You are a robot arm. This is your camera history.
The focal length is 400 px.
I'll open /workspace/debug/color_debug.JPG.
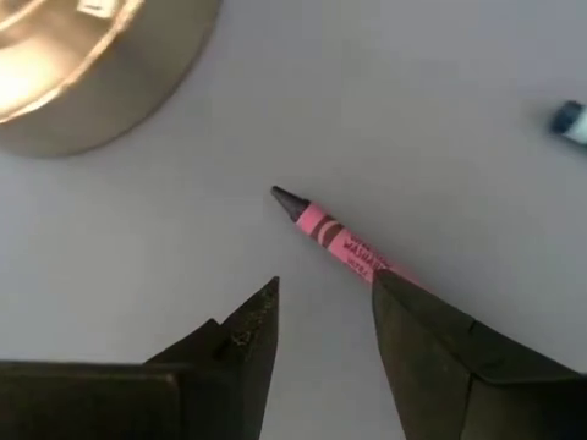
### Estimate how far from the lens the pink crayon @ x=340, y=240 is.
0.116 metres

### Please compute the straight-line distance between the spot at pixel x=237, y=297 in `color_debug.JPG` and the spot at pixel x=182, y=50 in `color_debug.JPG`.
0.081 metres

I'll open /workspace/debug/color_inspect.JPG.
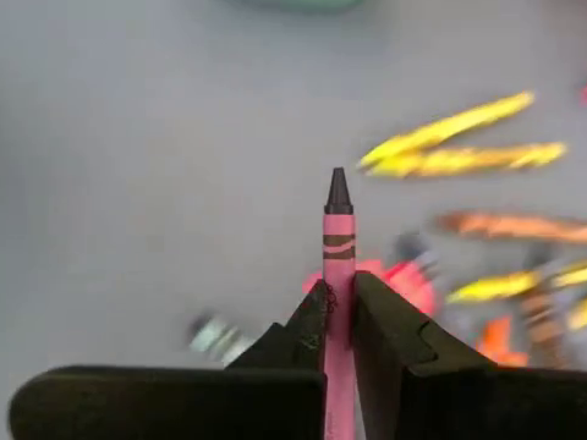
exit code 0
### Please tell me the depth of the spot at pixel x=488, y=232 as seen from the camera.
0.176 metres

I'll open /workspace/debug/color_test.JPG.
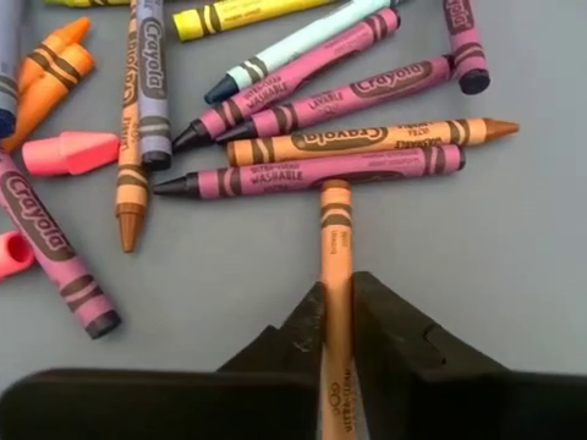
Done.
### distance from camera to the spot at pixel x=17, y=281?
0.106 metres

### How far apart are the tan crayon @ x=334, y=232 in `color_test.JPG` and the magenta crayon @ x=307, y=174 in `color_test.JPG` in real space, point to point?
0.019 metres

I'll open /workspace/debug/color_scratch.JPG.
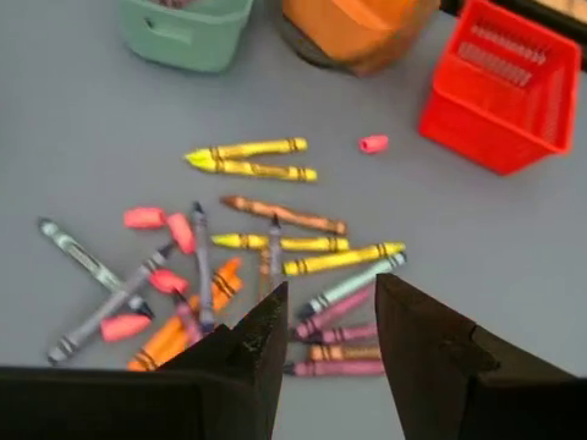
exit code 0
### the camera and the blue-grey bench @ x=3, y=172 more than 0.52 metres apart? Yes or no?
no

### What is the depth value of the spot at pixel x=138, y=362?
0.215 metres

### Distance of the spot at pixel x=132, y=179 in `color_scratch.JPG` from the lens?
0.273 metres

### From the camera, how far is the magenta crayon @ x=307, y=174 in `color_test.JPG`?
0.113 metres

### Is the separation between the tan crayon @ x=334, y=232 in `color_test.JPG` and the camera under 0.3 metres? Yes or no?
yes

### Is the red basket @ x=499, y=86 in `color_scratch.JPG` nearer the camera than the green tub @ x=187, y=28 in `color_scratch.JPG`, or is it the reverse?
the green tub

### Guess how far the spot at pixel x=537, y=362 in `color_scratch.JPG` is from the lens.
0.062 metres

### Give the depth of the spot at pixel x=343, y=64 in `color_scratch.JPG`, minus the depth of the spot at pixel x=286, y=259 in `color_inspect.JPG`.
0.201 metres

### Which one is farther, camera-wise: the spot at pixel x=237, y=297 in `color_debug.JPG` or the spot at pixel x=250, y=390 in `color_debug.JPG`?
the spot at pixel x=237, y=297 in `color_debug.JPG`

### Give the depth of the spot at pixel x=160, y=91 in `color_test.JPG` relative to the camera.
0.114 metres

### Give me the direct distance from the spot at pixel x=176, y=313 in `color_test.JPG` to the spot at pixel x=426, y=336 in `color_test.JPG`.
0.066 metres

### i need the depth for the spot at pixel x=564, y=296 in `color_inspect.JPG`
0.177 metres

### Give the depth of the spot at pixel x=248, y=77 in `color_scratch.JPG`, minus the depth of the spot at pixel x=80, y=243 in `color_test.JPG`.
0.233 metres

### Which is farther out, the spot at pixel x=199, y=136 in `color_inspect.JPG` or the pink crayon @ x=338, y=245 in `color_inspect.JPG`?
the spot at pixel x=199, y=136 in `color_inspect.JPG`

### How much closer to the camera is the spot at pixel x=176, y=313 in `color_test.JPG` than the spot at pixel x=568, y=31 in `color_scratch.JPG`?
0.361 metres

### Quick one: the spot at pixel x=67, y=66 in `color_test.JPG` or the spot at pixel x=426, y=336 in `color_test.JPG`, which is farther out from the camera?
the spot at pixel x=67, y=66 in `color_test.JPG`

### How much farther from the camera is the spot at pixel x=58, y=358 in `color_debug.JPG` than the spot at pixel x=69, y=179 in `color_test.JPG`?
0.021 metres

